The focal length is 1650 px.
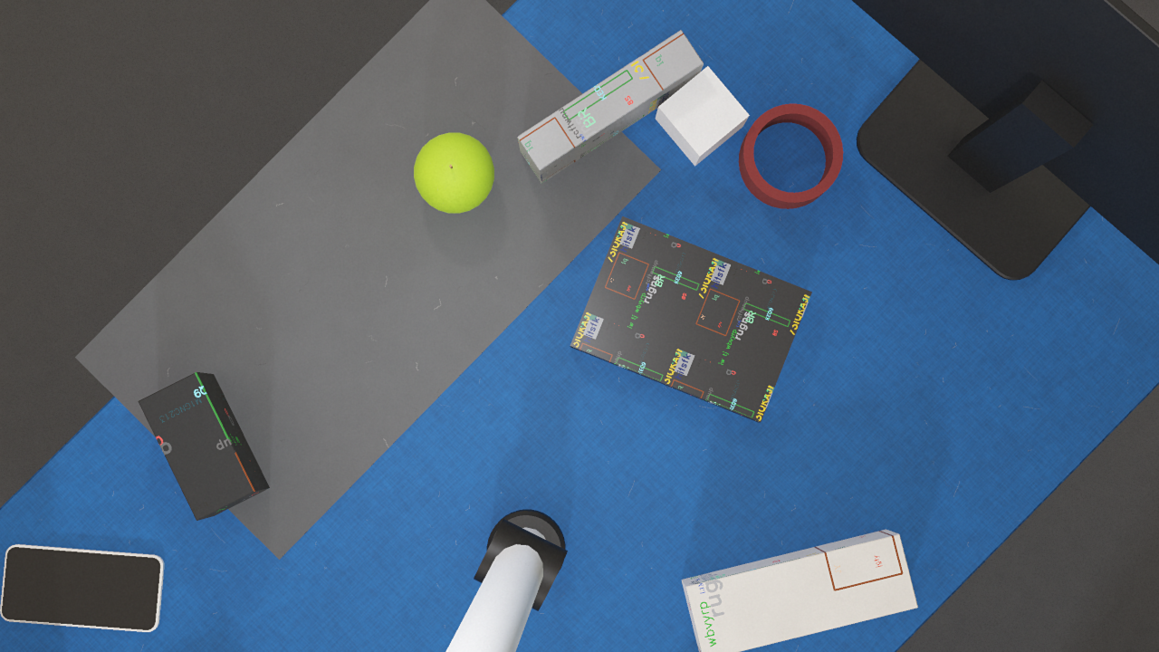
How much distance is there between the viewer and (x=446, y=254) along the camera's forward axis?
1.61 m

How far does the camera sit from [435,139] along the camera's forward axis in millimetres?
1566

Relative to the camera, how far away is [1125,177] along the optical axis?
139.2 centimetres

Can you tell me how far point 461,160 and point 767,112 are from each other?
0.968 feet

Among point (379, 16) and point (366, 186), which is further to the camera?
point (379, 16)

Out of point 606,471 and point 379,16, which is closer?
point 606,471

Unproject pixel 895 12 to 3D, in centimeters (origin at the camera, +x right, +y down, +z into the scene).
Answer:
(28.1, -27.8, 146.5)

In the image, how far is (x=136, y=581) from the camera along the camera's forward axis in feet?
5.21

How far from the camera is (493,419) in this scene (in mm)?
1605

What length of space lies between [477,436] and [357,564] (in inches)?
6.67

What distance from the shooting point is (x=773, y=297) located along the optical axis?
1.58 metres

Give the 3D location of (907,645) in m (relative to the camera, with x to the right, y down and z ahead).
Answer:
(0.491, 0.478, 2.471)

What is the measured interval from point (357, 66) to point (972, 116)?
1.17 meters

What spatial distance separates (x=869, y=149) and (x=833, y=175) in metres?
0.06

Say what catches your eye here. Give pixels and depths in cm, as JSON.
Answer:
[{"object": "phone", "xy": [81, 588], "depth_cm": 158.7}, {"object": "box", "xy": [799, 593], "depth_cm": 152.9}]

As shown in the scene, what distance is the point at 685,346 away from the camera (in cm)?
158.0

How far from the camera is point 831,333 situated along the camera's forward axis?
161.1cm

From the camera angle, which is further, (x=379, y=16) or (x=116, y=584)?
(x=379, y=16)
